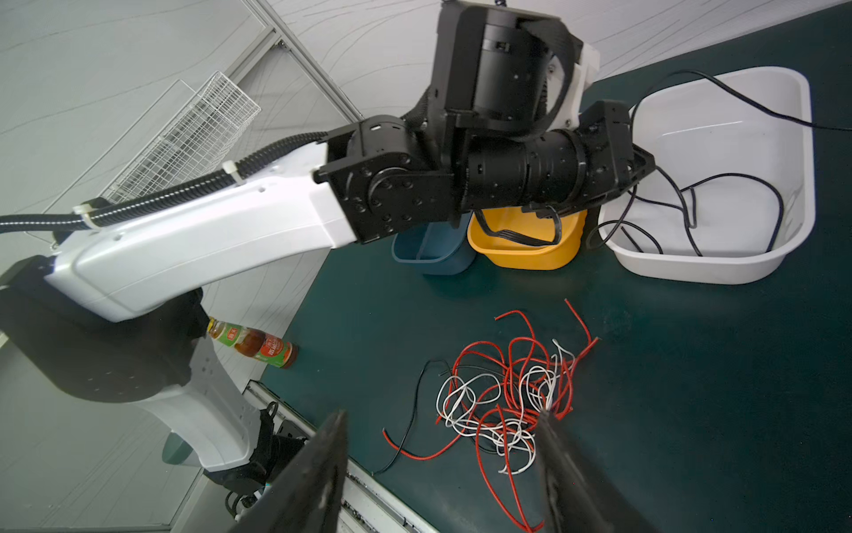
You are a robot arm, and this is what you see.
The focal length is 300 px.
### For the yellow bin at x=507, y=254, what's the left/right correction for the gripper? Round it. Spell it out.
ten centimetres to the right

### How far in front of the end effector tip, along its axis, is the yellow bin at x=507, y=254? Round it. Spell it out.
thirty centimetres

